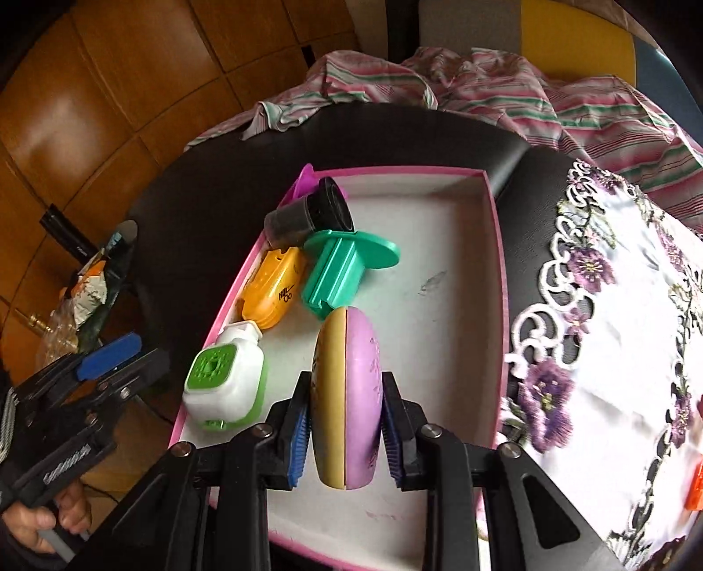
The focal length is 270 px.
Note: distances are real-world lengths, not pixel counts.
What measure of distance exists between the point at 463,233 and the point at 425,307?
0.079 m

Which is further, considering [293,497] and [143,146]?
[143,146]

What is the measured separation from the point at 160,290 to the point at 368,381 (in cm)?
32.1

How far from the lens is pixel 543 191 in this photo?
21.4 cm

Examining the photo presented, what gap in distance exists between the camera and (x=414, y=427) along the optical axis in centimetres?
8.3

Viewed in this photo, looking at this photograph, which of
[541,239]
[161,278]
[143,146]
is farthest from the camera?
[143,146]

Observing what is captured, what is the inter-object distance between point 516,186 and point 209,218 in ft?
1.298

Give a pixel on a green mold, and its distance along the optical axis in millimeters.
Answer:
[347,272], 176 millimeters

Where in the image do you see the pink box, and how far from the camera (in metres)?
[501,281], 0.144 metres

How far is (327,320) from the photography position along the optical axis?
109 mm

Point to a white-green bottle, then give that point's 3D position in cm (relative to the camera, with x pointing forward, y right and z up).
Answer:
(226,387), at (13.7, -6.7, -4.5)

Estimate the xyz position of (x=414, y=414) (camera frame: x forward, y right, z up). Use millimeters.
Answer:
(90, 25, -39)

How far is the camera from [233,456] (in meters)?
0.065

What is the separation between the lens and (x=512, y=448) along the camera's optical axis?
0.064m

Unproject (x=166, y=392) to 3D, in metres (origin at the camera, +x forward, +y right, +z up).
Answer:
(0.208, -0.171, -0.082)

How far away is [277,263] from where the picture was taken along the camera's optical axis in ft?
0.673

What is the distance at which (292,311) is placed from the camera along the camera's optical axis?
0.208 metres

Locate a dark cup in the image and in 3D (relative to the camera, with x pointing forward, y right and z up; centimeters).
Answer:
[307, 220], at (20.0, -2.9, 6.7)

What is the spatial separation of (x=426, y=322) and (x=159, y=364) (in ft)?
0.573

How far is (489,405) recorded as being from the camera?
0.407 feet

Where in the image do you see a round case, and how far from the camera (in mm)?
(347,395), 89 mm

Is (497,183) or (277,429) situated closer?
(277,429)
